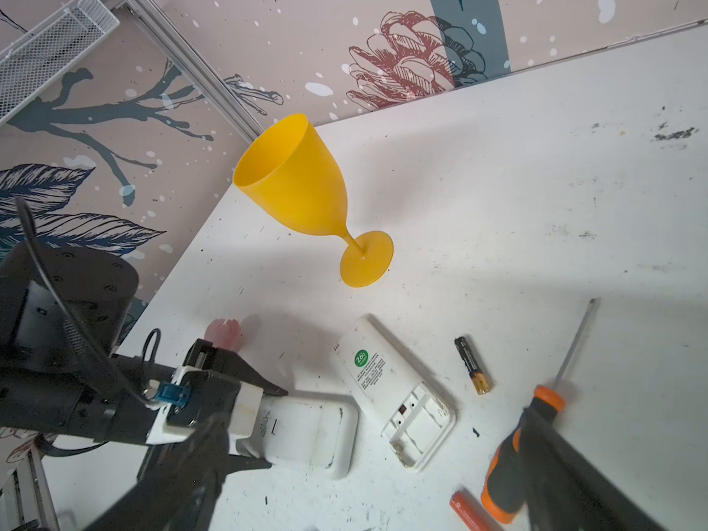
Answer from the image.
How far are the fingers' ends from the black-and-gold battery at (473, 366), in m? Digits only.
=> 0.172
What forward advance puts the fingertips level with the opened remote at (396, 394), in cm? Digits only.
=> 11.5
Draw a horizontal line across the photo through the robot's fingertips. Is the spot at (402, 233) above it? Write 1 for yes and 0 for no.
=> 1
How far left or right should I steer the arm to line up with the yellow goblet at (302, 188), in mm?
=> left by 57
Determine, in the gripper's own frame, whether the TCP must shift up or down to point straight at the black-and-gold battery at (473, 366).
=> down
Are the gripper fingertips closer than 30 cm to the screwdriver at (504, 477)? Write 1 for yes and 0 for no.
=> 1
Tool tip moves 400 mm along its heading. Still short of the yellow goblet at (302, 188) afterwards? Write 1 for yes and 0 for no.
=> 0
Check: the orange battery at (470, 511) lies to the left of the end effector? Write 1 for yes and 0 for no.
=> 0
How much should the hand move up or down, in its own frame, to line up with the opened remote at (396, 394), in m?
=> down by 0.125
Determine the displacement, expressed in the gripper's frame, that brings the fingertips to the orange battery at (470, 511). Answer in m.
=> right by 0.063, down by 0.144, forward by 0.046
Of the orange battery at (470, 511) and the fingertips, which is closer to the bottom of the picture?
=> the orange battery at (470, 511)
